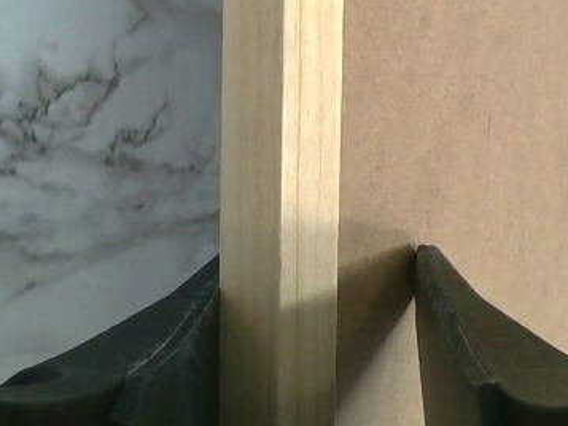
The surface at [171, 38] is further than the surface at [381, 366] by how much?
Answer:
4.5 in
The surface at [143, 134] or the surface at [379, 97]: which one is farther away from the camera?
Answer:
the surface at [143, 134]
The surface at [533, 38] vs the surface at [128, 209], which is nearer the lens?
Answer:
the surface at [533, 38]
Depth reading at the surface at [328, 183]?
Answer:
4.4 in
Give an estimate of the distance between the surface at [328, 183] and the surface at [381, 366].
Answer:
2.0 in
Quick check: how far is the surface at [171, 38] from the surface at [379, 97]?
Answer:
5.8 in
